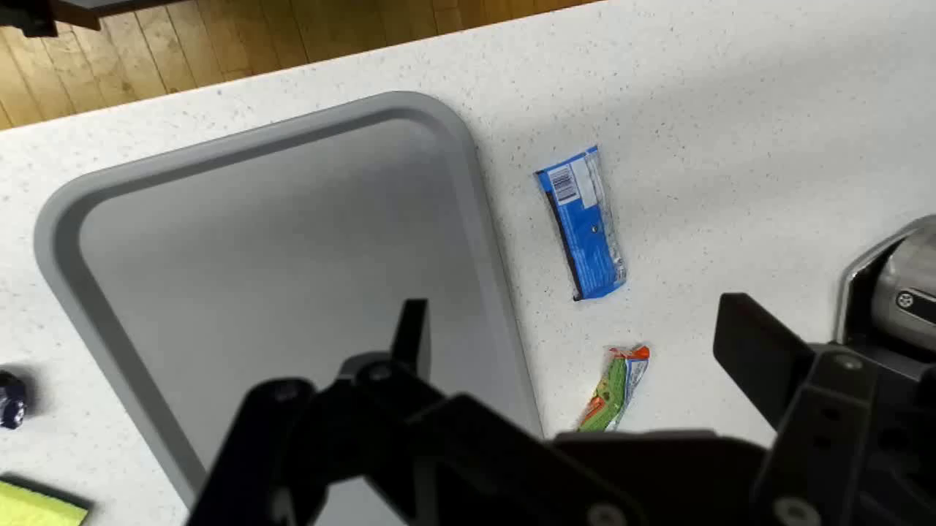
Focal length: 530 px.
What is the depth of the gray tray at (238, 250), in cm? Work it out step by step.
Physical size ≈ 30.4 cm
Opposite edges: (91, 351), (499, 255)
Size in pixels = √((499 − 91)² + (351 − 255)²) = 419 px
Distance from the camera = focal length × physical size / size in pixels = 530 × 30.4 / 419 = 38.5 cm
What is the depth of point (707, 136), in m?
0.468
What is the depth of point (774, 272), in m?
0.541
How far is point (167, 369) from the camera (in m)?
0.410
